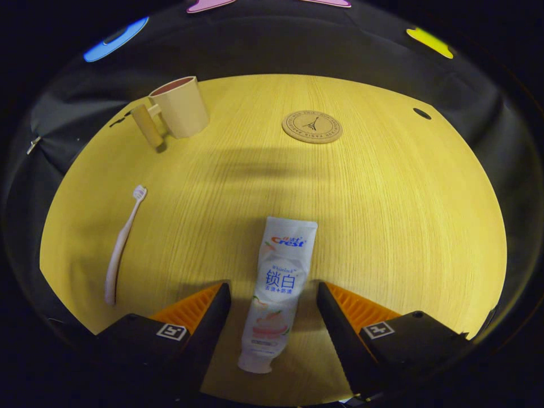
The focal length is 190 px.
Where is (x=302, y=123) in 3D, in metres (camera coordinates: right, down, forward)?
(0.048, -0.144, 0.257)

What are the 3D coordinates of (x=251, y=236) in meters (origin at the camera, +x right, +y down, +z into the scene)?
(-0.020, 0.035, 0.173)

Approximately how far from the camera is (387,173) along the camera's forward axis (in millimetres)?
204

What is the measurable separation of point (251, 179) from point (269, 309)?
15.5 cm

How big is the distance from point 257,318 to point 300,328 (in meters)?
0.04

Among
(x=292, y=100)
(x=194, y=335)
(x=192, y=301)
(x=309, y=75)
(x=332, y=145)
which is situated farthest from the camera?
(x=309, y=75)

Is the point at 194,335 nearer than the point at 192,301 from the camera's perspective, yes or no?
Yes

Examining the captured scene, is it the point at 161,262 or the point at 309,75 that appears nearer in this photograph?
the point at 161,262

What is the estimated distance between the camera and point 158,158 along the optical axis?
23.8cm

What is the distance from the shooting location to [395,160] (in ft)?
0.70

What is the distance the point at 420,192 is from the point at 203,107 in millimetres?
353

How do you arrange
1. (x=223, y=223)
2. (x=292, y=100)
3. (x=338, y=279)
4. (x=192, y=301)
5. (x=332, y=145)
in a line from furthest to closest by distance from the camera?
(x=292, y=100) → (x=332, y=145) → (x=223, y=223) → (x=338, y=279) → (x=192, y=301)

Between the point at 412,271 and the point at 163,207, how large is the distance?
30.1cm

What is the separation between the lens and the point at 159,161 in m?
0.23

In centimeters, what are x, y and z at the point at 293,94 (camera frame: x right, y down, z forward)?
(4.6, -26.1, 31.7)

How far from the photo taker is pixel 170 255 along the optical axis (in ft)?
0.54

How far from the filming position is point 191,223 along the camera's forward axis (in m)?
0.18

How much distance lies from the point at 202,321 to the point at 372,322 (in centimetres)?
10.1

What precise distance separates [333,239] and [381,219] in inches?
2.52

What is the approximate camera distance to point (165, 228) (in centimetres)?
17.9

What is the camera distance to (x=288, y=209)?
18.6 cm

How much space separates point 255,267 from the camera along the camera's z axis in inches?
6.20

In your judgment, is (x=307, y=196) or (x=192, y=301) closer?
(x=192, y=301)
